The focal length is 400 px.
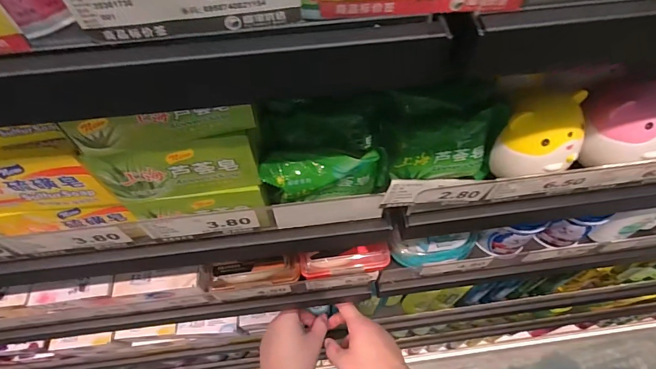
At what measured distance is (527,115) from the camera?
0.304 m

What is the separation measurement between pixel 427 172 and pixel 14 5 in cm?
28.9

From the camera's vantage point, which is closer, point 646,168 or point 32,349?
point 646,168

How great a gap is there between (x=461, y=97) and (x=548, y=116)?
70 mm

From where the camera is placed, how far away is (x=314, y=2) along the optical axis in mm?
166

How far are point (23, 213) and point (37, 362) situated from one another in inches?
22.99

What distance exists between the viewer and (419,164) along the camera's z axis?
33.5 cm

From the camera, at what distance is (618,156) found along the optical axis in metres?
0.327

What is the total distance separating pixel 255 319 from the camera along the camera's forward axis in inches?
26.05

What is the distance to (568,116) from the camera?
30.9 centimetres

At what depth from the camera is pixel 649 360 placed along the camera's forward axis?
1.441 m

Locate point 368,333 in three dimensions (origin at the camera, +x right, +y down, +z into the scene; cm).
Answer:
(5.2, 19.3, 51.2)

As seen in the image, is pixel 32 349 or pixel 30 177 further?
pixel 32 349

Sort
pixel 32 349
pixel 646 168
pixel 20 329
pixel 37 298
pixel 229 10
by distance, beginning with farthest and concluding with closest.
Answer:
pixel 32 349
pixel 20 329
pixel 37 298
pixel 646 168
pixel 229 10

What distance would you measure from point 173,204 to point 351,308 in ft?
1.098

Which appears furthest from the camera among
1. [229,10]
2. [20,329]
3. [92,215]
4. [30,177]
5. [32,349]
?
[32,349]

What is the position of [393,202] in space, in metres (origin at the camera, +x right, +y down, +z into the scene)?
(0.054, 0.015, 0.325)

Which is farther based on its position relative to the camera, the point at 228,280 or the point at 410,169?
the point at 228,280

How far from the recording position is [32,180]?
25.3 centimetres

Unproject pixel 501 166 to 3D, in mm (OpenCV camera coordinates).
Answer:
(147, -15, 335)

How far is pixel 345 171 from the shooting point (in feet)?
0.973

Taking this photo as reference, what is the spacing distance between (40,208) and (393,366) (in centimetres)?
39.7

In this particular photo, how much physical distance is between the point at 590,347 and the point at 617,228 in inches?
54.25
